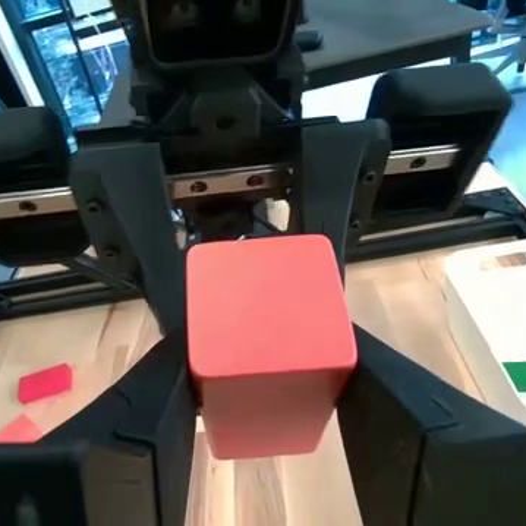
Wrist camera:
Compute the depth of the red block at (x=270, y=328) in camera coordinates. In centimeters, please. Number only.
8.8
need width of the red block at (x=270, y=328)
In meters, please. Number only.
0.030
